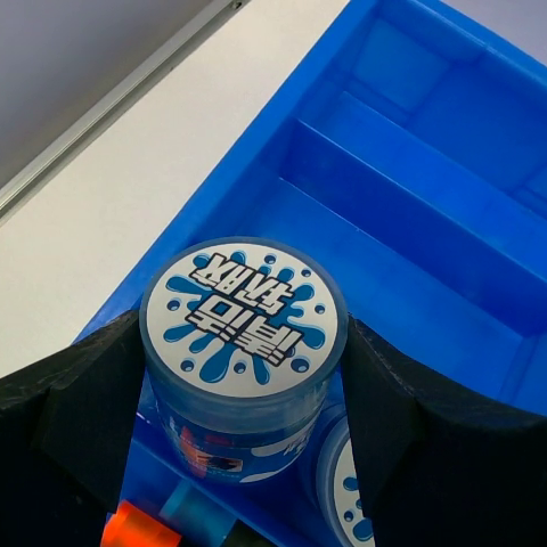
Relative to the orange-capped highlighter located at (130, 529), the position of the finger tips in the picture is higher.
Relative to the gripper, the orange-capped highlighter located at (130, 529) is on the left.
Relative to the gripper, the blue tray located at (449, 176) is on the right.
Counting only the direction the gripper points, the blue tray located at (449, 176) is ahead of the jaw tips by 157 mm.
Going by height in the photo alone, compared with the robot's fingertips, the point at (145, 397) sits lower.
